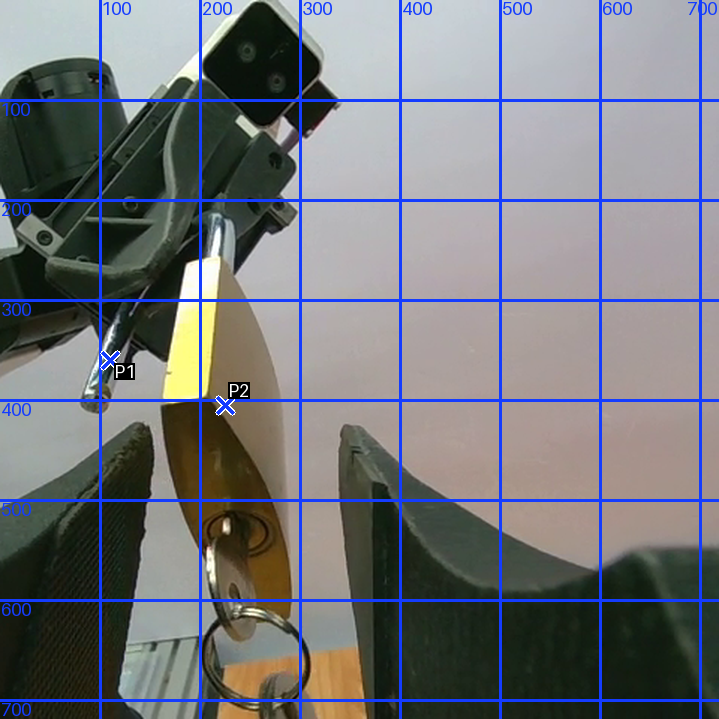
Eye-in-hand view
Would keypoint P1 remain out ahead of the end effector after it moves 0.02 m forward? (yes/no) Yes.
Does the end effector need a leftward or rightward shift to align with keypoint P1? left
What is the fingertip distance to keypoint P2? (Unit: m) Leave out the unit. 0.040
